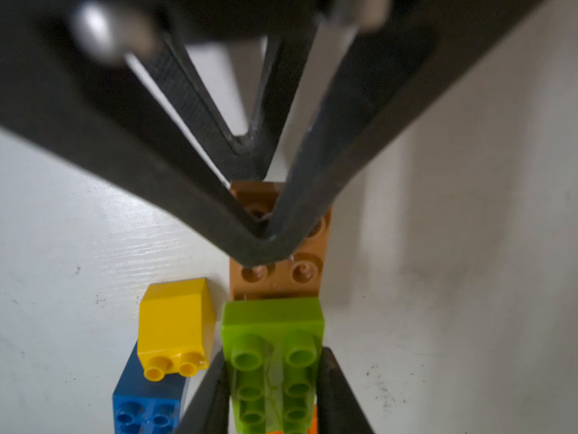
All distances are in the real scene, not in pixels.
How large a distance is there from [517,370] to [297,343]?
0.258 m

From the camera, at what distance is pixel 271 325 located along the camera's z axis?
0.268ft

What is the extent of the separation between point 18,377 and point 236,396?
0.567ft

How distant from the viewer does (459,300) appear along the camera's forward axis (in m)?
0.189

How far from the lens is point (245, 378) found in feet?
0.281

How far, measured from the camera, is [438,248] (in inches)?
6.54

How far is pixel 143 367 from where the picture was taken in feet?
0.405

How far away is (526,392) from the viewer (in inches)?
10.05

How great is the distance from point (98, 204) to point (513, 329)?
0.288m

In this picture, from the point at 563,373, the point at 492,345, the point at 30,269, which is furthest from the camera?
the point at 563,373

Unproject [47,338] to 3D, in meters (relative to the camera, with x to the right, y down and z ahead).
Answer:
(-0.145, 0.068, 0.144)

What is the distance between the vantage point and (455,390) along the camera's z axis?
236mm

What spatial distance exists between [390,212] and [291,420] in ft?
0.343

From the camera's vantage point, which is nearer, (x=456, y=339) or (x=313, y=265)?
(x=313, y=265)

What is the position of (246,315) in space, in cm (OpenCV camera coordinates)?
(-1.4, 2.9, 8.2)

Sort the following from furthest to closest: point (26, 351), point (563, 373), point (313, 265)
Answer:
point (563, 373) > point (26, 351) > point (313, 265)

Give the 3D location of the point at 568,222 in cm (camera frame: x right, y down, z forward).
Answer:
(16.8, 0.3, 17.5)

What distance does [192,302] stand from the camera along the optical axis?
0.429 ft

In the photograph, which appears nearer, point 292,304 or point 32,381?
point 292,304

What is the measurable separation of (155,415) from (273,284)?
3.71 inches

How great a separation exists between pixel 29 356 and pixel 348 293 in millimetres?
201

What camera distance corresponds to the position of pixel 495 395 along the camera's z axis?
0.249m

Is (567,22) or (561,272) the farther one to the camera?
(561,272)
